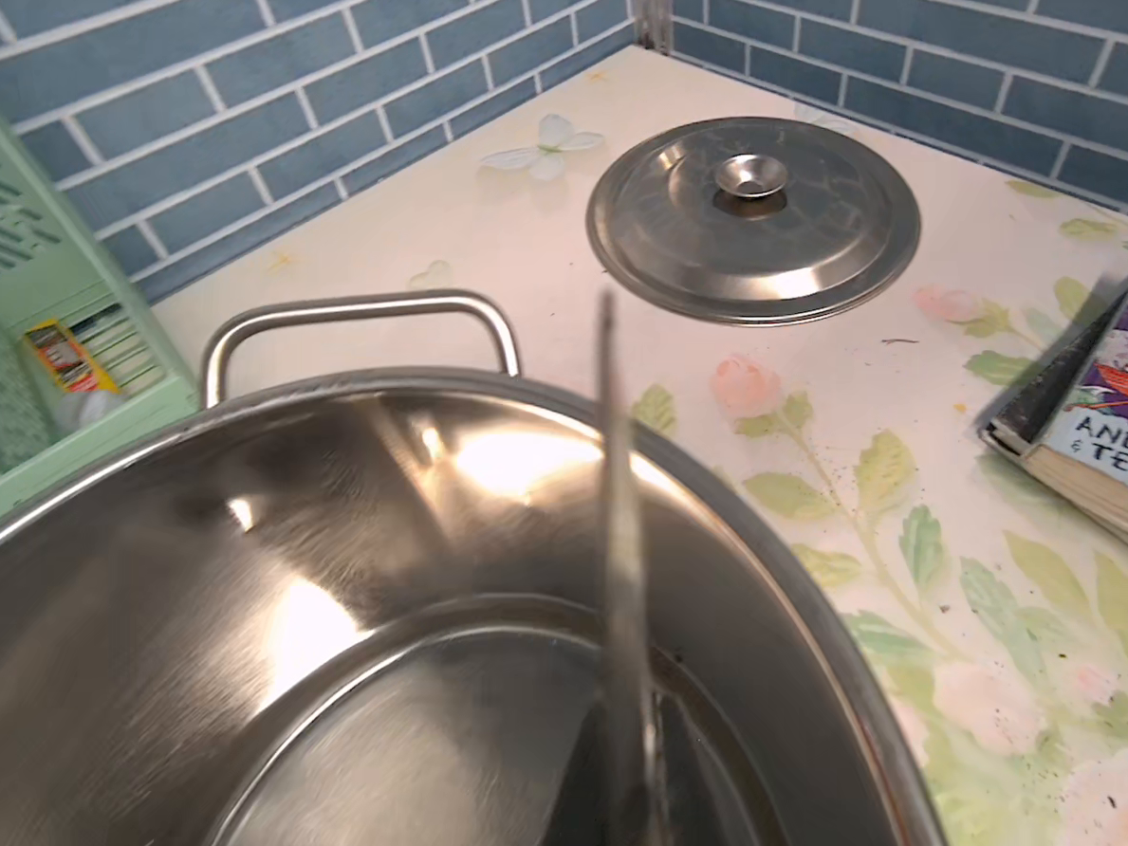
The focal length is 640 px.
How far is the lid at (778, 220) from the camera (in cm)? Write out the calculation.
Real size: about 25.5 cm
Endpoints: (587, 220), (918, 220)
Size in the image = 918 - 587 = 331 px
Distance = focal length * real size / size in the image = 640 * 25.5 / 331 = 49.3 cm
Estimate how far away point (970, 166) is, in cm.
53.3
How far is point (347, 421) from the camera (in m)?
0.20
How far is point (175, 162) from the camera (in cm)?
49.1
